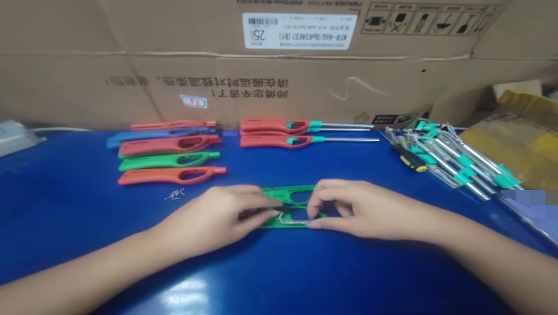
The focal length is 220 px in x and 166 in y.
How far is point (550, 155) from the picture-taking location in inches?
12.83

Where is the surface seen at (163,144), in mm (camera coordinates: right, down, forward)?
(-189, -27, 364)

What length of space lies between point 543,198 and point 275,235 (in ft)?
1.229

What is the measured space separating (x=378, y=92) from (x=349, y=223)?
0.309 m

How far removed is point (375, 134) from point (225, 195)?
0.369m

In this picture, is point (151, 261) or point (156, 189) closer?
point (151, 261)

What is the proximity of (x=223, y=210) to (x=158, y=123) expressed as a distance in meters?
0.308

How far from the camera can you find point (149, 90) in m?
0.377

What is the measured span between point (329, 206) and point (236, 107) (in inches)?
11.04

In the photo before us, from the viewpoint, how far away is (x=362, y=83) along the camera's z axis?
0.381 m

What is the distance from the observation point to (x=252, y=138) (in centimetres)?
40.5

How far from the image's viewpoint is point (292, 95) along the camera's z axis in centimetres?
39.4

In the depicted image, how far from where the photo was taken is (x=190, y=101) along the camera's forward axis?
1.301 feet

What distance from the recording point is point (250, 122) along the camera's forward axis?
1.367 ft

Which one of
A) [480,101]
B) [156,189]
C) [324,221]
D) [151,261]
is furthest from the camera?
[480,101]

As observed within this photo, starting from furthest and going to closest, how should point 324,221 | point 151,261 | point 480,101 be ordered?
point 480,101, point 324,221, point 151,261

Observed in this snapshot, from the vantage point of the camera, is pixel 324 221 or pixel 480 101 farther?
pixel 480 101

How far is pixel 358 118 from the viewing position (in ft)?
1.479

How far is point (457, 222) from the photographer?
201mm

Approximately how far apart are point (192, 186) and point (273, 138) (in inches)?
6.94

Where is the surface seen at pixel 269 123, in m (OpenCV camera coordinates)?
(-0.018, -0.083, 0.421)

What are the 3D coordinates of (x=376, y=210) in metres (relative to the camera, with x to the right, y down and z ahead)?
(0.097, 0.069, 0.216)
